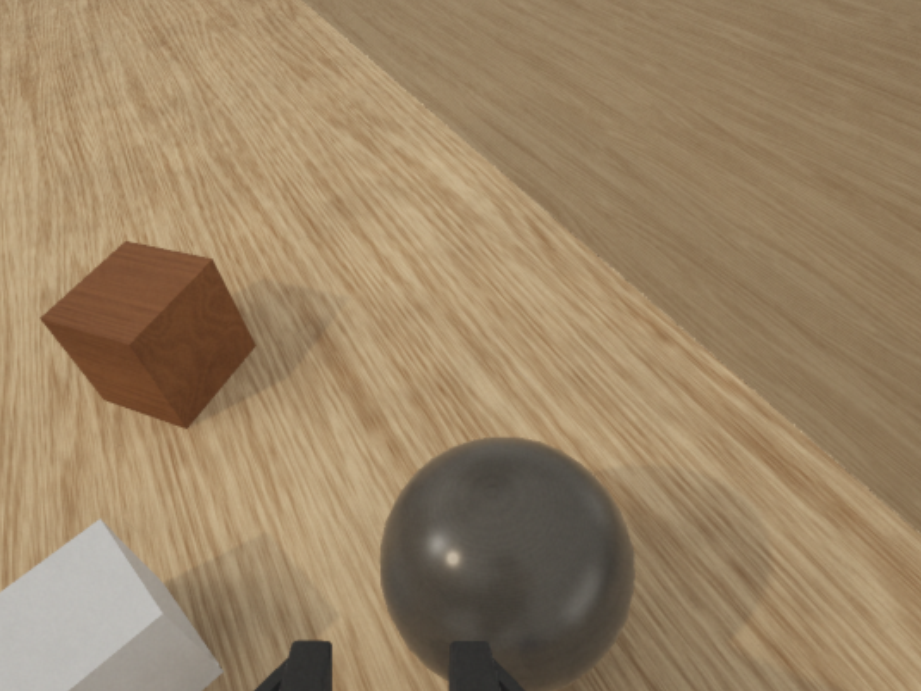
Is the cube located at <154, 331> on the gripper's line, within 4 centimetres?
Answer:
no
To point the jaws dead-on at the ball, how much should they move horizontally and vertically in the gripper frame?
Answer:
2.6 centimetres to the right, 2.0 centimetres up
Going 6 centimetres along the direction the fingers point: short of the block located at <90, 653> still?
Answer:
no
